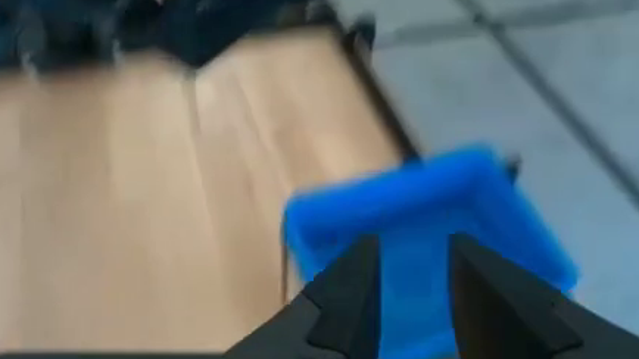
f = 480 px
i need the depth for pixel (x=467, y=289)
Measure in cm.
8.6

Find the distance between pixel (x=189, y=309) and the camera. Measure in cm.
47.8

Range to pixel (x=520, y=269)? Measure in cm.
8.3

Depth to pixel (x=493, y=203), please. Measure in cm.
33.4

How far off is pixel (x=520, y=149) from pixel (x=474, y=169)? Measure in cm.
147.6

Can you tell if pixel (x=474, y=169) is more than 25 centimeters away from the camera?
yes

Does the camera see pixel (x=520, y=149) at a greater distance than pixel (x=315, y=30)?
yes

